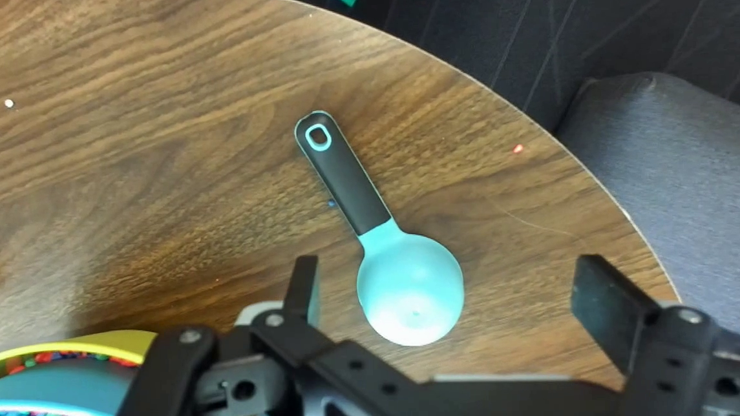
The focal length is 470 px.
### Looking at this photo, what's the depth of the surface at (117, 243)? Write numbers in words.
Twenty-seven centimetres

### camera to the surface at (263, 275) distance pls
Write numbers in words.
Twenty-eight centimetres

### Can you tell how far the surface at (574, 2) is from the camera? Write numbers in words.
One hundred twenty centimetres

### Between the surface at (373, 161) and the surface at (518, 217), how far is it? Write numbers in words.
Nine centimetres

